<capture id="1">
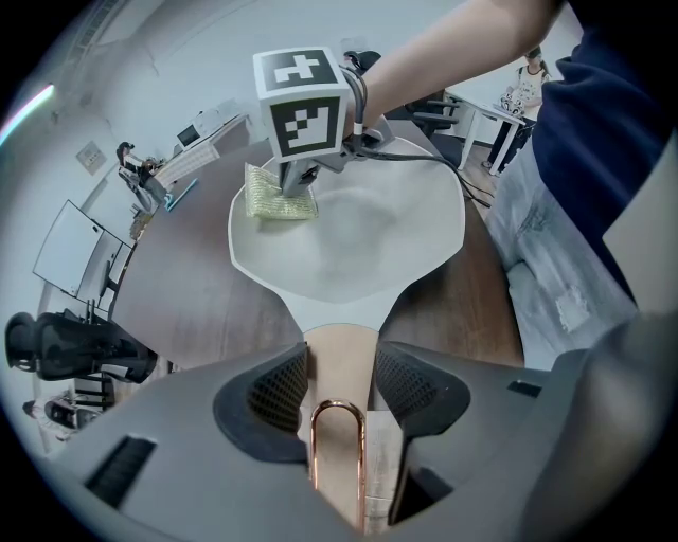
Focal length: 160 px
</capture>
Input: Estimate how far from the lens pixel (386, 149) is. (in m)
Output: About 0.237 meters
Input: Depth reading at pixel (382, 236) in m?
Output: About 0.251 meters
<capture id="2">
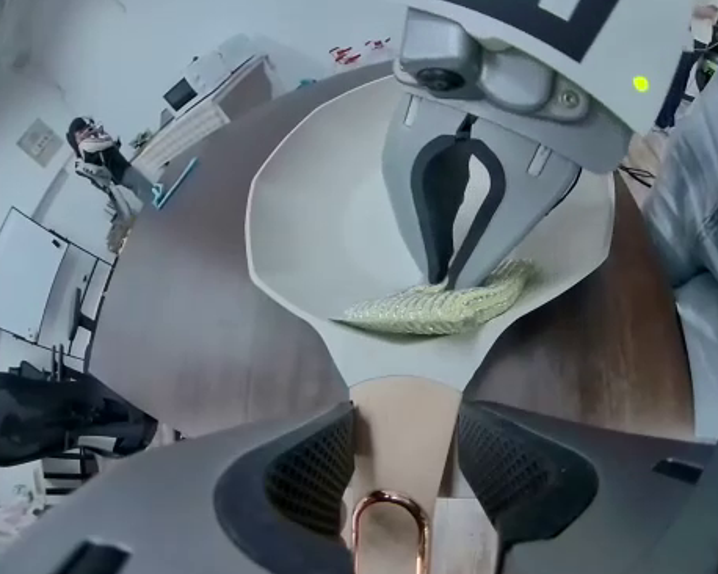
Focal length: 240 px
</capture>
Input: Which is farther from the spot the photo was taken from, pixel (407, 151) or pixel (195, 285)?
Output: Pixel (195, 285)
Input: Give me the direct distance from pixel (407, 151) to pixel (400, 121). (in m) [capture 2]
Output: About 0.016 meters
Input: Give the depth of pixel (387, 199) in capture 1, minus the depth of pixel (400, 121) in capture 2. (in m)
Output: 0.176 meters
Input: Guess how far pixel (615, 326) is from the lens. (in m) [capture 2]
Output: About 0.136 meters
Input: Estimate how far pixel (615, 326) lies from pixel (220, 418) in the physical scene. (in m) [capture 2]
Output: About 0.437 meters
